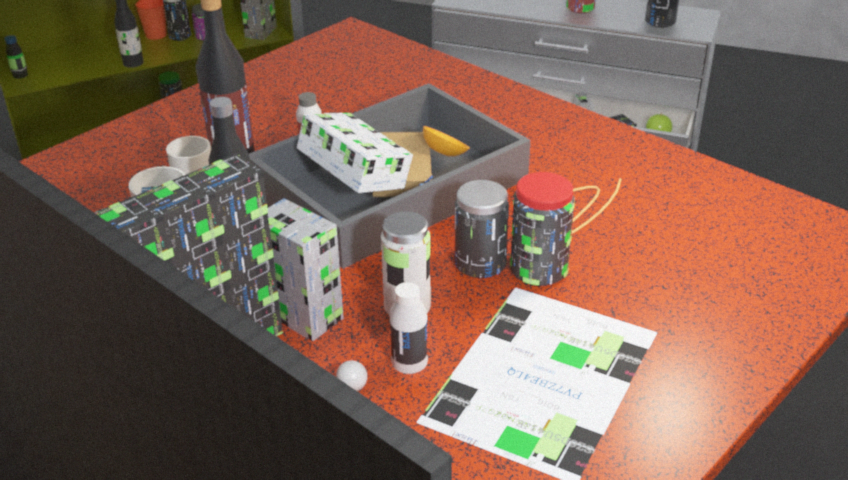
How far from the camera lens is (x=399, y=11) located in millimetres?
4026

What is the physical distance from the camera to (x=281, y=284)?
1357 millimetres

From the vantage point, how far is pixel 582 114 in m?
1.869

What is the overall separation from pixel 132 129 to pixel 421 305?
2.687ft

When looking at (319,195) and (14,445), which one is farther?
(319,195)

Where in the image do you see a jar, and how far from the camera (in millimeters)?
(541, 228), 1400 millimeters

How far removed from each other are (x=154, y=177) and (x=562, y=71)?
4.933 ft

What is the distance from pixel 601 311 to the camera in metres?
1.420

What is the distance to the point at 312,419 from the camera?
71.9 cm

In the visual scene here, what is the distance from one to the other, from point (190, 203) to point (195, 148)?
49.4 cm

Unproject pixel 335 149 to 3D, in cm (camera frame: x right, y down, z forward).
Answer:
(-13.7, -14.0, 157.1)

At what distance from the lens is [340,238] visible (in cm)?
147.1

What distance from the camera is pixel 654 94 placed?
2.758 meters

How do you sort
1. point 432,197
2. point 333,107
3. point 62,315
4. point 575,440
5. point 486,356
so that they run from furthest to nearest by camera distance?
point 333,107, point 432,197, point 486,356, point 575,440, point 62,315

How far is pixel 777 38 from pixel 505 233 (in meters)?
2.606

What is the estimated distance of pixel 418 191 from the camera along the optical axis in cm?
153.3

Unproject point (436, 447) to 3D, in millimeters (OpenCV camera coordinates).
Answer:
(8, 134, 656)

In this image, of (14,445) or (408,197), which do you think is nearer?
(14,445)
